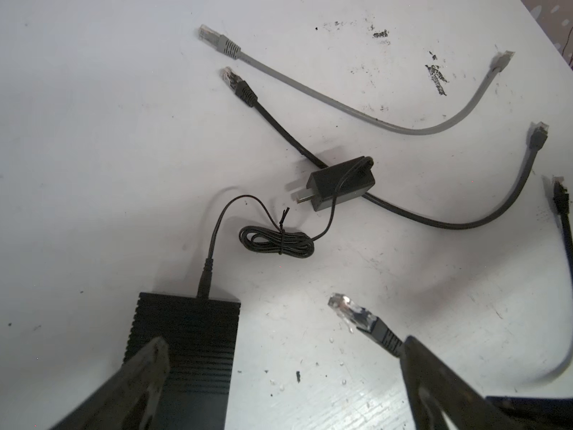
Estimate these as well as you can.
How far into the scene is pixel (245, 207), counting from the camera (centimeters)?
About 21.4 cm from the camera.
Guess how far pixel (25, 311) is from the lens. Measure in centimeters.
Approximately 16.0 cm.
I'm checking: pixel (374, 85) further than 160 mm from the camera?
yes
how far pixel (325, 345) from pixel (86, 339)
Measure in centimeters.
About 17.2 cm, straight-line.
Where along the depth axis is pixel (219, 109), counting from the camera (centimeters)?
23.5 cm.
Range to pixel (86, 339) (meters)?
0.163 m or so.
